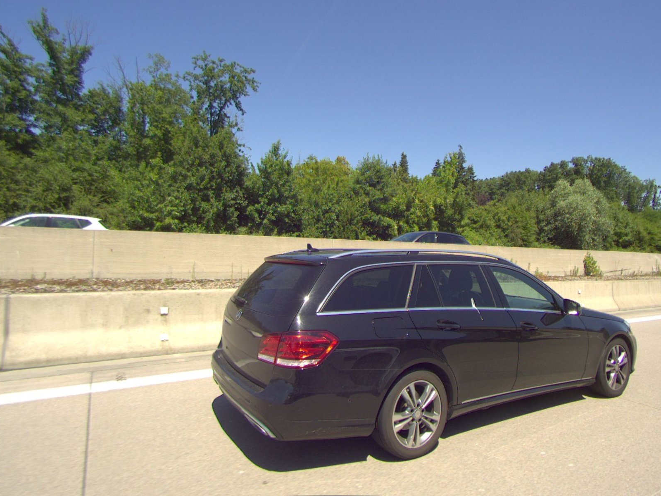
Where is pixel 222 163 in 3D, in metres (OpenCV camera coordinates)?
(-7.89, -5.90, 29.84)

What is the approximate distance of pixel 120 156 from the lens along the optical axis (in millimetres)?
67319

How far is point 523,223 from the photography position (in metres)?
47.0

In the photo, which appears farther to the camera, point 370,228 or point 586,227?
point 586,227

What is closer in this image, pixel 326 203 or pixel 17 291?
pixel 17 291

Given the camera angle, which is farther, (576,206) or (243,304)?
(576,206)

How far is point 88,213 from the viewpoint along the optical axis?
26.5m

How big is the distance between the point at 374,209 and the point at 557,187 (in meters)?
30.0

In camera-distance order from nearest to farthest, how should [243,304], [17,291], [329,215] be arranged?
[243,304]
[17,291]
[329,215]

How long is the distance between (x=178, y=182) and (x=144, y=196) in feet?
12.2

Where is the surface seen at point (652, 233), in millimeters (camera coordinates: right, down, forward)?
(52587, -2280, 65423)

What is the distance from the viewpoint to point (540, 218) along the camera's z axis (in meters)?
51.8

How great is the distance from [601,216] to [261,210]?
4346 cm

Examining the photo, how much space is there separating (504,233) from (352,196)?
22.4m

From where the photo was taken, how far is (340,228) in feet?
113

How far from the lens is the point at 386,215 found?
36.7 meters

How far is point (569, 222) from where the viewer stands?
50.0 metres

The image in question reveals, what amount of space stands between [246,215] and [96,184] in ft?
36.2

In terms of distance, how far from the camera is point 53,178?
25522 mm

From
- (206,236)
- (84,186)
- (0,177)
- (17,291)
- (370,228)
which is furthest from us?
(370,228)

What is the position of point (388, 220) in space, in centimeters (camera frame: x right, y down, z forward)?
(525, -233, 3622)

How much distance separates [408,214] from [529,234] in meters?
18.7

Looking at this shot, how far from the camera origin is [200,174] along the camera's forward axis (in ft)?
100
